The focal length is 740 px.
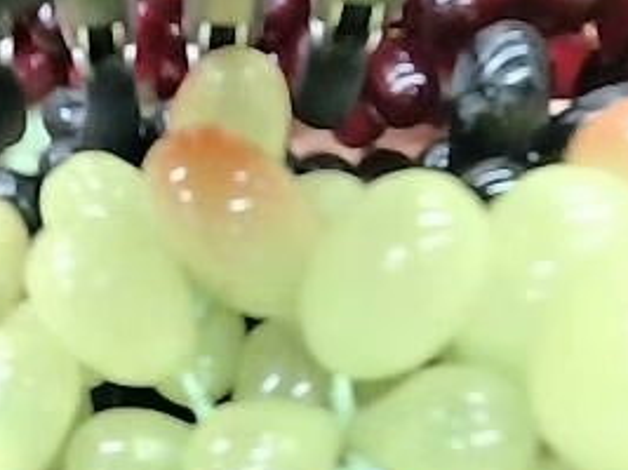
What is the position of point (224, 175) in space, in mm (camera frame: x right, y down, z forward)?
(-13, -9, 114)

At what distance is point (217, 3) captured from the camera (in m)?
0.147

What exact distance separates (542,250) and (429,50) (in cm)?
13.2

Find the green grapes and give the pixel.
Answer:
(384, 421)

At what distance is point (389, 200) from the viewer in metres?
0.110

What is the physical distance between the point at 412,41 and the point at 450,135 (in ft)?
0.163

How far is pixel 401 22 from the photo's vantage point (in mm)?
233

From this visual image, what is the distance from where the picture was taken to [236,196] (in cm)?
11.3

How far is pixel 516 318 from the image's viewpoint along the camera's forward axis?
0.110 metres

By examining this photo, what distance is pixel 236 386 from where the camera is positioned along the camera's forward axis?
0.122 meters

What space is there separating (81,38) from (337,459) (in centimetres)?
10.2

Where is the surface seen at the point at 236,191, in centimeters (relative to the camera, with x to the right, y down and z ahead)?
(-1.1, -0.7, 11.3)

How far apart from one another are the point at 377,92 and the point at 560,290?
0.458ft

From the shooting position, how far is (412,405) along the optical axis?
4.41 inches

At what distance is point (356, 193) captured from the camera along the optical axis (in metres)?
0.123
